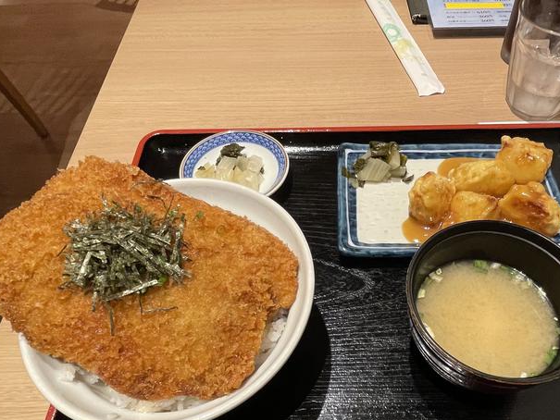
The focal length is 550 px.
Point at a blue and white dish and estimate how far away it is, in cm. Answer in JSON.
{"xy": [391, 201], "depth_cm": 42.2}
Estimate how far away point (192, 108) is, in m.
0.504
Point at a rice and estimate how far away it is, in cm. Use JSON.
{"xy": [167, 403], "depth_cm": 30.9}
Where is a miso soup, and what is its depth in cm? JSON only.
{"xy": [491, 317], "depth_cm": 32.9}
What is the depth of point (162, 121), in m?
0.493
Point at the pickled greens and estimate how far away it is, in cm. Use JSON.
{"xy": [379, 165], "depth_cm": 42.8}
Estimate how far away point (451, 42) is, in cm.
54.2
